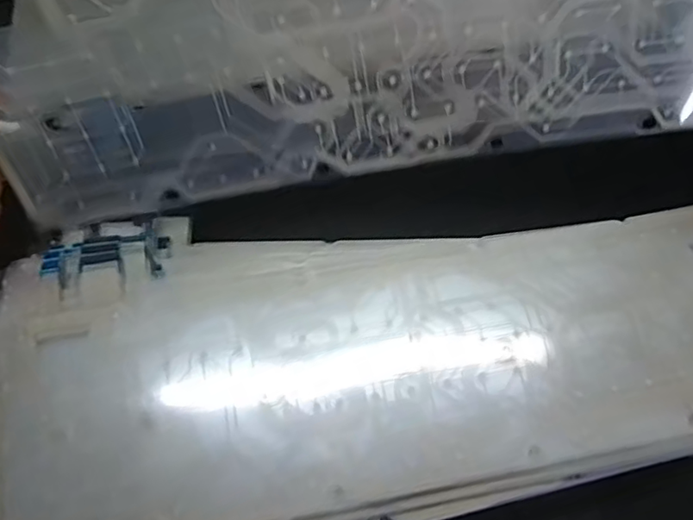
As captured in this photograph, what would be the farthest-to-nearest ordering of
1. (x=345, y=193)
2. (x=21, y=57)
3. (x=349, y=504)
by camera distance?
(x=345, y=193) > (x=21, y=57) > (x=349, y=504)

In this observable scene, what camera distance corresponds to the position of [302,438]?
0.295 m

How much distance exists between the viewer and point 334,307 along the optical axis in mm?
324

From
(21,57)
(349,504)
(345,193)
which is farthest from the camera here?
(345,193)

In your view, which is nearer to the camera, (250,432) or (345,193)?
(250,432)

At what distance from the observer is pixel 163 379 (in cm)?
31.1

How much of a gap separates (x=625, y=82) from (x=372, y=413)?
0.226 m

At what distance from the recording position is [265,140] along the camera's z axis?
0.343 m

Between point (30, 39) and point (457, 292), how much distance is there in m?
0.245

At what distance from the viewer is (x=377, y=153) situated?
34.8 cm

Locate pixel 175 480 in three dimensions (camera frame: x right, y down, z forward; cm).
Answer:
(-8.4, 11.1, 29.3)

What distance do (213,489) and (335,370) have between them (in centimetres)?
8.4

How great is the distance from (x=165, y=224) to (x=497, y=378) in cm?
22.1

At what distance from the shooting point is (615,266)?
0.323 metres

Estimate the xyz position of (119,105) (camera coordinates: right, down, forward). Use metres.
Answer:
(-0.118, -0.080, 0.329)

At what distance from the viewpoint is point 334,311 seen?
1.058ft

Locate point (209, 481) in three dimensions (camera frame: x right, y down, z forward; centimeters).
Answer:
(-6.7, 11.1, 29.1)

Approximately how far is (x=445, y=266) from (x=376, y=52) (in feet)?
0.394

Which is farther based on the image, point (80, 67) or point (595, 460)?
point (80, 67)

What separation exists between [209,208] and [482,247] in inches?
6.84

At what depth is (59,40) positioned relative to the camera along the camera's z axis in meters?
0.307

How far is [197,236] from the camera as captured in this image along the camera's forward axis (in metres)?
0.379

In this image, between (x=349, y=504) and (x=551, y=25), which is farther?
(x=551, y=25)
